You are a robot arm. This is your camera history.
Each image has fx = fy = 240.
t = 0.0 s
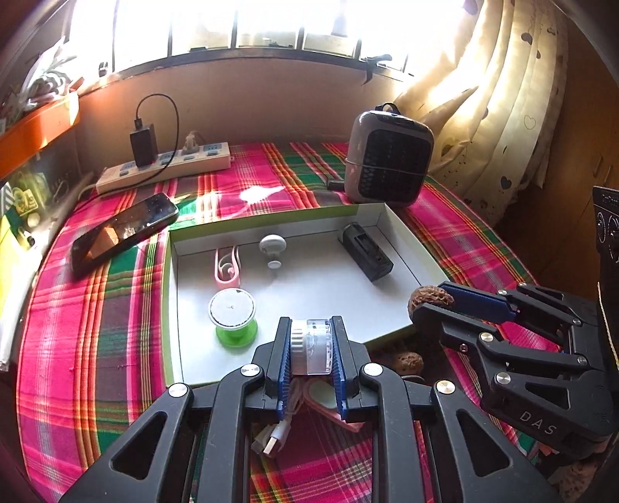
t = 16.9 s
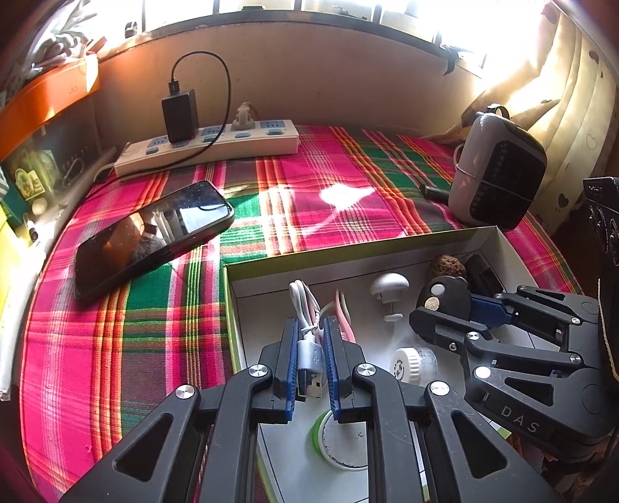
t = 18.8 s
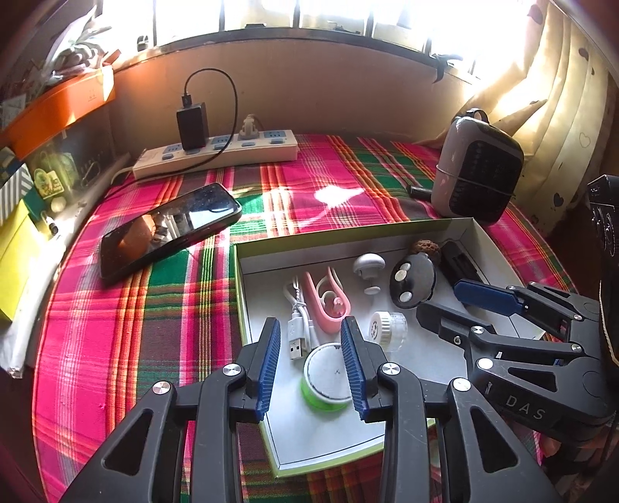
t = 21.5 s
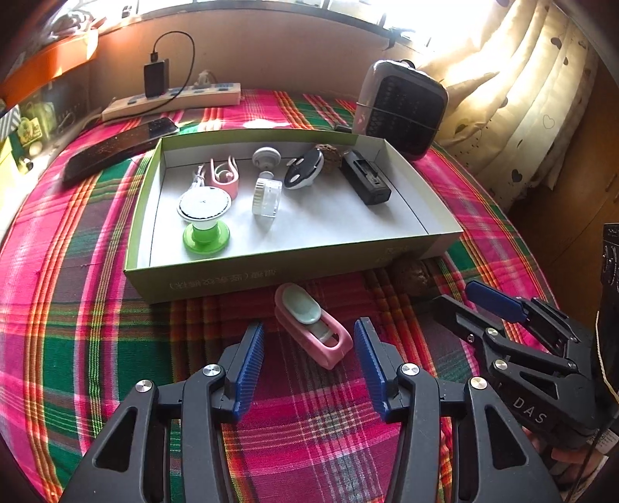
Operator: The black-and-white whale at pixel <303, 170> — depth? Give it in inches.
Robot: Roughly 7.3 in
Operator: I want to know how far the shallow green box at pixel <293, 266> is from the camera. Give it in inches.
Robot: Roughly 5.1 in
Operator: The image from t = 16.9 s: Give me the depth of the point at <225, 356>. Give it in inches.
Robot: Roughly 5.0 in
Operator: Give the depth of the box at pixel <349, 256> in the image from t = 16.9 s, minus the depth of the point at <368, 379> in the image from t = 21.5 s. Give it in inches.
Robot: 2.3 in
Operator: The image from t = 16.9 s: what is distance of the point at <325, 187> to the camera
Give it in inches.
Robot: Roughly 9.4 in
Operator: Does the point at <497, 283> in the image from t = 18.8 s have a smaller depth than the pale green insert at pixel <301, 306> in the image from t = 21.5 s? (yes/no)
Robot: No
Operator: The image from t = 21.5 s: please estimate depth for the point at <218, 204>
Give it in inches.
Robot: Roughly 5.1 in
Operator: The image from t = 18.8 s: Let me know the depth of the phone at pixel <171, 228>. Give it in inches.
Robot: Roughly 8.0 in
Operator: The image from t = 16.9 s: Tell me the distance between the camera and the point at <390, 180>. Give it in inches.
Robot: Roughly 10.6 in
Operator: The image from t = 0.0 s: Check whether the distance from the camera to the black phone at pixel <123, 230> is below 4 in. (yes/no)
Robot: No
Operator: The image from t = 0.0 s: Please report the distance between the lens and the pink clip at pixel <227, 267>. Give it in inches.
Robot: Roughly 8.0 in
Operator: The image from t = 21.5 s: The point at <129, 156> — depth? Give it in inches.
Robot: Roughly 7.6 in
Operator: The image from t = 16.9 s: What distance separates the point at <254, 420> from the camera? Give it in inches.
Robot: Roughly 2.4 in
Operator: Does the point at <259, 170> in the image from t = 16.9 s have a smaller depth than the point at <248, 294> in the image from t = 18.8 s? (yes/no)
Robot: No
